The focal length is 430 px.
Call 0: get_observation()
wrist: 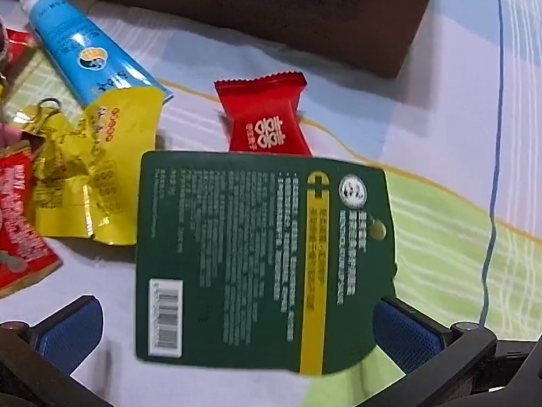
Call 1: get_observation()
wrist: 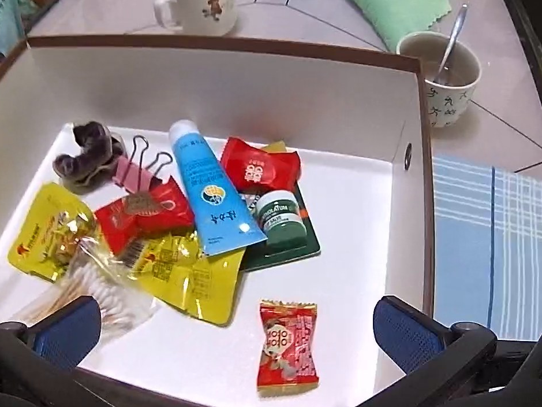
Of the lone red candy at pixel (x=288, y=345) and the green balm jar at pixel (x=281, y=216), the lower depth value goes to the lone red candy.
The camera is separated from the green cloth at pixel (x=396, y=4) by 48.2cm.
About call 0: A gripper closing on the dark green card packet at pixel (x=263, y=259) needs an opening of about 11.2cm.
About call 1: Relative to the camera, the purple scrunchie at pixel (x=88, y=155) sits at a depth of 36.1cm.
